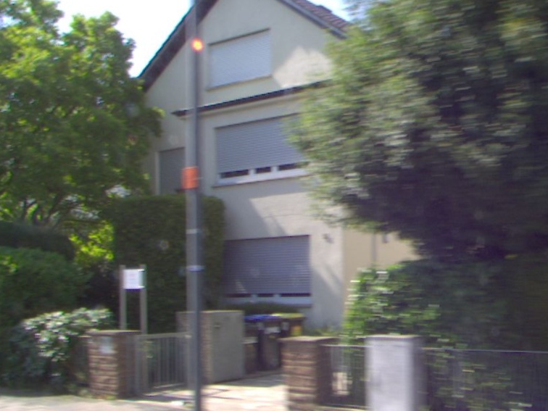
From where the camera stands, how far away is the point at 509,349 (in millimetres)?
7306

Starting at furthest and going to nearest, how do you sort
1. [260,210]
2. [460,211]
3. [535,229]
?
[260,210]
[460,211]
[535,229]

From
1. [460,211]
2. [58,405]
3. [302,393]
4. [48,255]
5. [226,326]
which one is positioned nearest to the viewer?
[460,211]

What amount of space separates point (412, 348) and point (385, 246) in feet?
33.0

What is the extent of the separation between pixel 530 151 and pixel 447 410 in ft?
10.0

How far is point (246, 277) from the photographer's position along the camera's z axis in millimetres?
18461

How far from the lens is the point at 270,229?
58.6ft

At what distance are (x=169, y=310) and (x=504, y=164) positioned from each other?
11.7 metres

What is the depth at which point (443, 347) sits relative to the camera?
7.86 meters

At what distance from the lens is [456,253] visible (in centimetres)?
798

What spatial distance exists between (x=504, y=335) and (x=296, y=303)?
1005cm

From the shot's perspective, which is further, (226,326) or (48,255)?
(48,255)

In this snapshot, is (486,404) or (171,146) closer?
(486,404)

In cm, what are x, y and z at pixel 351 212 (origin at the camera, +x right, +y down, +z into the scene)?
(94, 7, 865)

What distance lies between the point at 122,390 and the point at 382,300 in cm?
491

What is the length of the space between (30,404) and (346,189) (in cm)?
617

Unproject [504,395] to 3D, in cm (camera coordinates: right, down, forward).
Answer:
(248, 196, 728)

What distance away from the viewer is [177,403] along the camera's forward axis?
10464mm

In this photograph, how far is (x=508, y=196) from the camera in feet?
22.3

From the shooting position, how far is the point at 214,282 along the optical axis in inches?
700

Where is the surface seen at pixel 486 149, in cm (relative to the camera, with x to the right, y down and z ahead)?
(205, -54, 676)

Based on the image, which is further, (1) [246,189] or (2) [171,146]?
(2) [171,146]

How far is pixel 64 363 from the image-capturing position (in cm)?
1248
